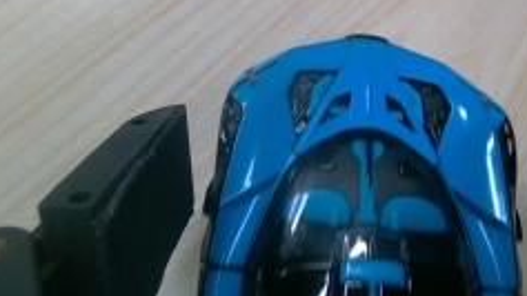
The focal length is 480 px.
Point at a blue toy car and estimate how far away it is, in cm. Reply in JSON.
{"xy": [361, 274], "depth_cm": 8.4}
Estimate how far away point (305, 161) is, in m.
0.10
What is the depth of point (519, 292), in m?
0.10
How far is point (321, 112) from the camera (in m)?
0.11
